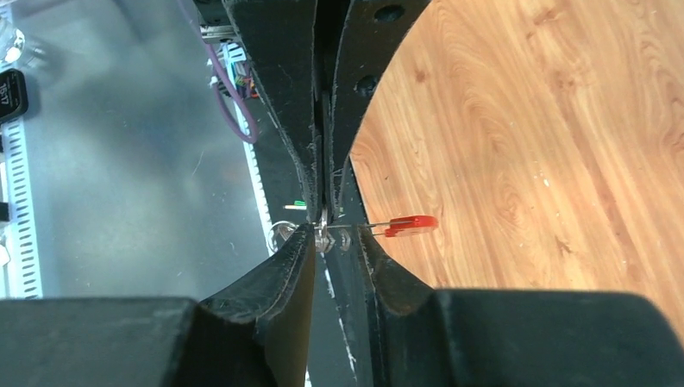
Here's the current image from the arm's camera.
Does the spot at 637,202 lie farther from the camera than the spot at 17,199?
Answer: no
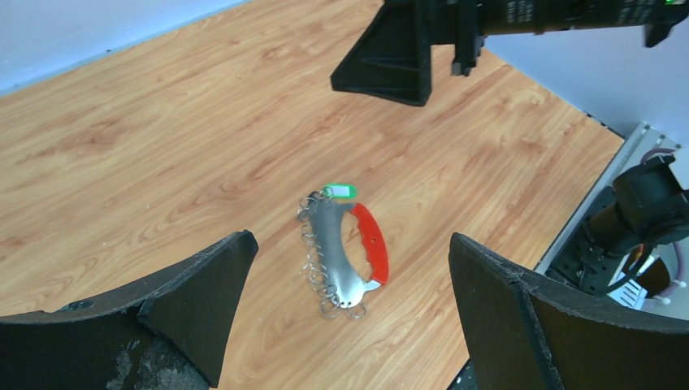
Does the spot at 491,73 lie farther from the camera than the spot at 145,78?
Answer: yes
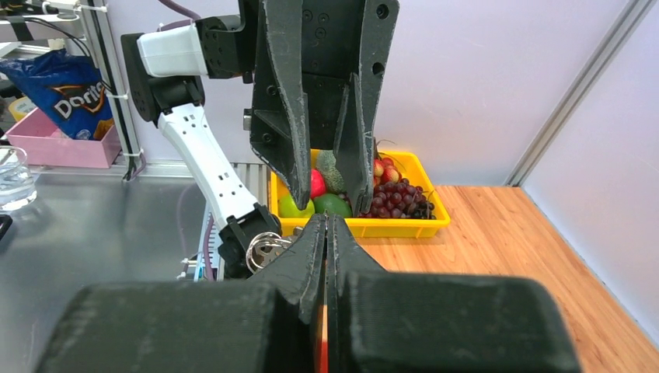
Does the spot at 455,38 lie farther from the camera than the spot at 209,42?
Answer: yes
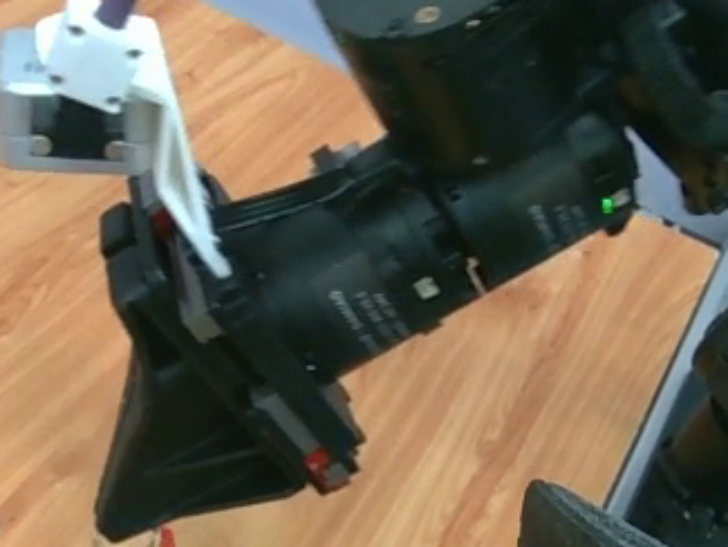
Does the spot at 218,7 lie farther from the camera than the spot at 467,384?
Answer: yes
